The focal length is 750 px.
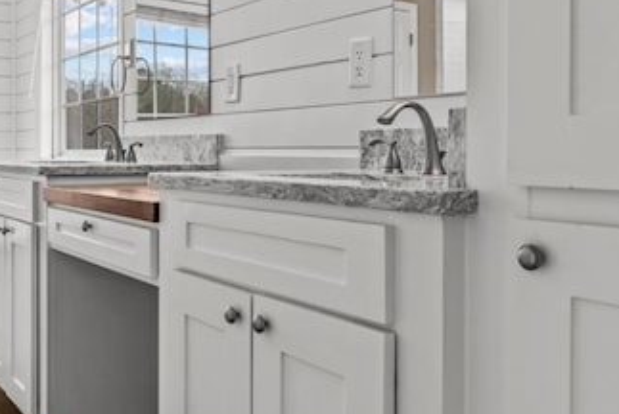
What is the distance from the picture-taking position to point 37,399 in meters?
2.38

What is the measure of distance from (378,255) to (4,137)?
414cm

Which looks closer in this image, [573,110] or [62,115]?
[573,110]

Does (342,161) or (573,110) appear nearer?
(573,110)

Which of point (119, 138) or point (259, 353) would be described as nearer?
point (259, 353)

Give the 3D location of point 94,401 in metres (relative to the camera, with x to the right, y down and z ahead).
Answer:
(-0.69, 0.62, 2.36)

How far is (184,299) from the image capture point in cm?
148

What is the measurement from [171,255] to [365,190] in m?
0.59

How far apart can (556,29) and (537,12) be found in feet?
0.12

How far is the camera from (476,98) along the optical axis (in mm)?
1025

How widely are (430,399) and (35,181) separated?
1.74 m

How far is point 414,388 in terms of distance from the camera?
3.44 feet

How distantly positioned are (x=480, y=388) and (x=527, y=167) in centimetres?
30

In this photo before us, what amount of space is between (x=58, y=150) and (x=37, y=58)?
597 mm

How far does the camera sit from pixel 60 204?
2140 mm

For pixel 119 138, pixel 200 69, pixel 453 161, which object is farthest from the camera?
pixel 119 138

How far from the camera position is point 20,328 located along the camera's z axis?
8.10ft

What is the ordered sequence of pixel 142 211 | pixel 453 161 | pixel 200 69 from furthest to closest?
pixel 200 69 → pixel 142 211 → pixel 453 161

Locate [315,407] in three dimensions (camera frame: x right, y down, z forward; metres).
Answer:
(0.01, 0.31, 1.19)

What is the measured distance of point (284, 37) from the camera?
7.24 ft

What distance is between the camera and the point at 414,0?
5.77 ft

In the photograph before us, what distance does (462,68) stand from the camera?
1.66 meters

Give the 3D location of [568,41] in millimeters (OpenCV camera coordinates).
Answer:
(294, -191, 883)
